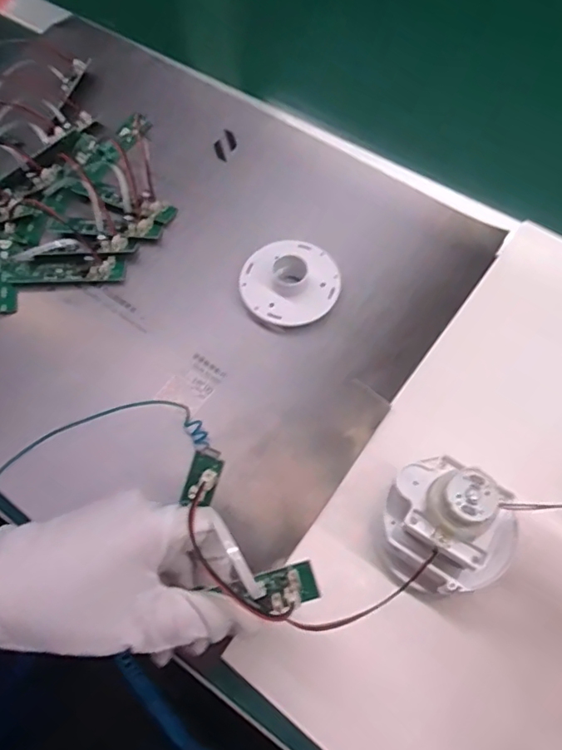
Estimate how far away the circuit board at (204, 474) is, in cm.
28.3
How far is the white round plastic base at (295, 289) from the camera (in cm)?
38.5
